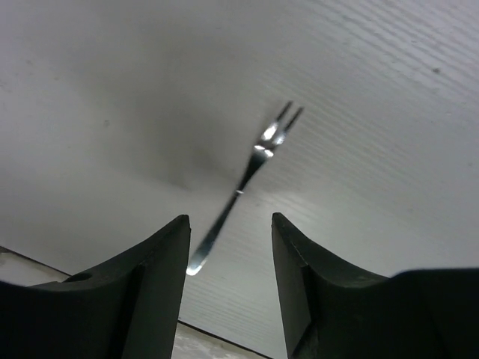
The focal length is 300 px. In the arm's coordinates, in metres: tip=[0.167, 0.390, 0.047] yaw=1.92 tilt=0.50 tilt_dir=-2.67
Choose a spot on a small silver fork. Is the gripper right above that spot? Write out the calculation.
Small silver fork: at (258, 153)
Where the gripper would land: (234, 200)
Error right in the image ≈ 0.013 m
Error up in the image ≈ 0.028 m
Image right, in the arm's axes = (cos(yaw), sin(yaw)) = (cos(1.92), sin(1.92)) = (-0.342, 0.940)
Image up, in the arm's axes = (-sin(yaw), cos(yaw)) = (-0.940, -0.342)
Move = error right × image right + error up × image up = 0.013 × (-0.342, 0.940) + 0.028 × (-0.940, -0.342) = (-0.031, 0.003) m
New position = tip + move = (0.167, 0.390) + (-0.031, 0.003) = (0.136, 0.393) m
Distance to move = √((-0.031)² + 0.003²) = 0.031 m
Lined up (within 0.02 m)? 0.031 ≥ 0.02, so no
